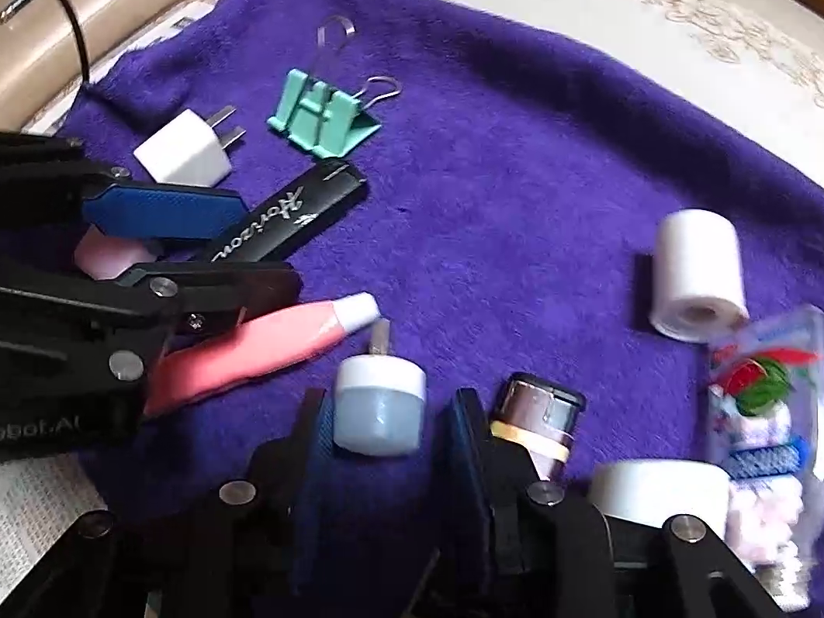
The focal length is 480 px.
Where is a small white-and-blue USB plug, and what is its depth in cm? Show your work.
Location: (379, 405)
Edges: (333, 388), (426, 388)
Span in pixels = 426 - 333 = 93 px
Real span: about 2.3 cm
Depth = focal length * real span / span in pixels = 480 * 2.3 / 93 = 11.9 cm
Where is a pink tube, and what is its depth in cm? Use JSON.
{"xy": [273, 346], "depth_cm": 13.4}
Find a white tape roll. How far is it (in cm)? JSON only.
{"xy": [661, 490], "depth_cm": 8.3}
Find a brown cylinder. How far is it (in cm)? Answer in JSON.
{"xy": [537, 412], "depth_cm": 11.7}
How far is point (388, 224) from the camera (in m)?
0.162
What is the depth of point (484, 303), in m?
0.145
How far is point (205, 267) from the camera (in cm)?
11.9
